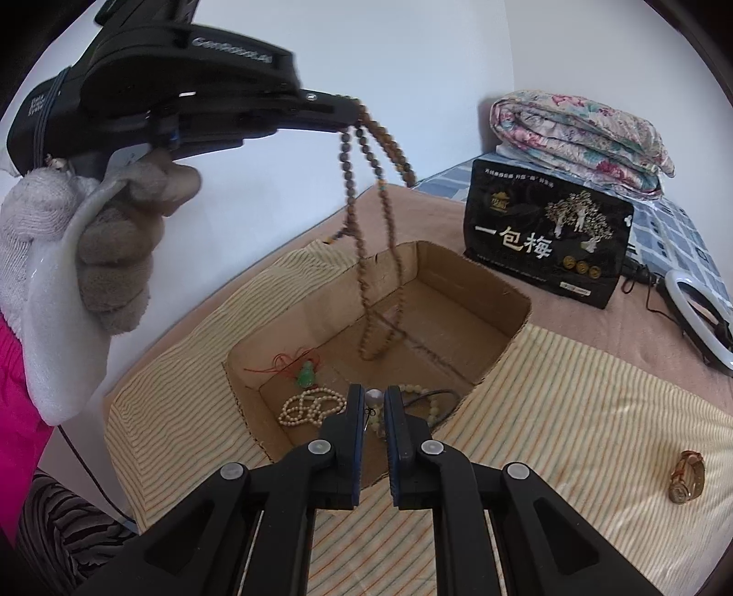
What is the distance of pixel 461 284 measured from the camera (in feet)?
1.017

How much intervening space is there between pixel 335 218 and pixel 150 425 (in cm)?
48.6

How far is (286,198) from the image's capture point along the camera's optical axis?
18.60 inches

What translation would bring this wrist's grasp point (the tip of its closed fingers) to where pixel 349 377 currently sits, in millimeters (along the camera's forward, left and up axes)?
(147, 20, -22)

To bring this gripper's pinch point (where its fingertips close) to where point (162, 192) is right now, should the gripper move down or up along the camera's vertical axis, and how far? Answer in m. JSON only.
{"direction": "up", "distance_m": 0.084}

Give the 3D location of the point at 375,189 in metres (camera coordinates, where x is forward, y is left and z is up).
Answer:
(0.597, -0.015, 0.295)

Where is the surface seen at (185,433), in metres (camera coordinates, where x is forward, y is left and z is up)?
(0.251, 0.209, -0.131)

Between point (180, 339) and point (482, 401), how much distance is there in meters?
0.418

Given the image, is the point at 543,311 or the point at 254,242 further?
the point at 254,242

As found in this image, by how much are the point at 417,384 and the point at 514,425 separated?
0.332 feet

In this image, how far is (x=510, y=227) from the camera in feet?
1.095

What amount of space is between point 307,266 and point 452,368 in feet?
0.893

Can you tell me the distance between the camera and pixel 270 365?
0.277 m

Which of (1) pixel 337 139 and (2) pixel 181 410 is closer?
(2) pixel 181 410

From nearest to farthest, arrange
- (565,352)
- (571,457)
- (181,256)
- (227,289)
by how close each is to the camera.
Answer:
(571,457) → (565,352) → (181,256) → (227,289)

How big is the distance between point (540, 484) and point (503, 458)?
174 millimetres

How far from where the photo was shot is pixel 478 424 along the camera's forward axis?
0.740ft

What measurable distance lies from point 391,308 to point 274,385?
0.160m

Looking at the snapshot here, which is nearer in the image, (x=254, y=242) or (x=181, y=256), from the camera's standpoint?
(x=181, y=256)

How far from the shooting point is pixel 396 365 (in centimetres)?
27.8

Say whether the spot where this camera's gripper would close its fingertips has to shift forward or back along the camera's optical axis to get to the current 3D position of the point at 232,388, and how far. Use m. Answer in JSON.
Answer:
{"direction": "forward", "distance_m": 0.080}

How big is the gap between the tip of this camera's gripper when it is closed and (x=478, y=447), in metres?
0.144

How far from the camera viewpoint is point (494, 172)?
1.033 feet

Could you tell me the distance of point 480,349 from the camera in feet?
0.907

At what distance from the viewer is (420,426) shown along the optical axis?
9.3 centimetres

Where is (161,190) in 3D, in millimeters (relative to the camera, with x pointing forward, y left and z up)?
(77, 78, 49)

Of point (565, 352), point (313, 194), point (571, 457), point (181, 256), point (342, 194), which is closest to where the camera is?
point (571, 457)
